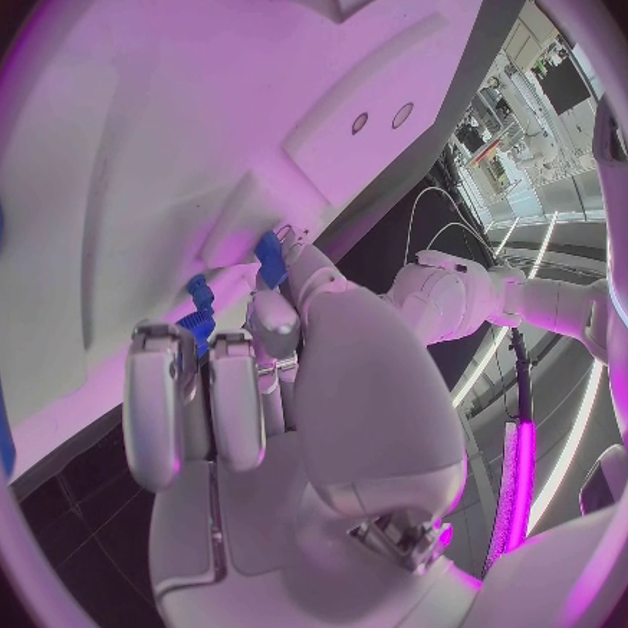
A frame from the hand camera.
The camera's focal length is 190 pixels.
Q: Please estimate how far the surface at 339,135 lies from the surface at 355,102. Tell me briefly.
A: Roughly 2.0cm.
Q: The surface at 157,233 — depth? Tell me briefly.
A: 6.8cm from the camera.
Q: I want to know how far the surface at 355,102 is from the camera. Tell me briefly.
A: The camera is 8.1cm from the surface at 355,102.
Q: Compute the depth of the surface at 186,291 in camera coordinates. Tell me briefly.
A: Close to 11.9cm.
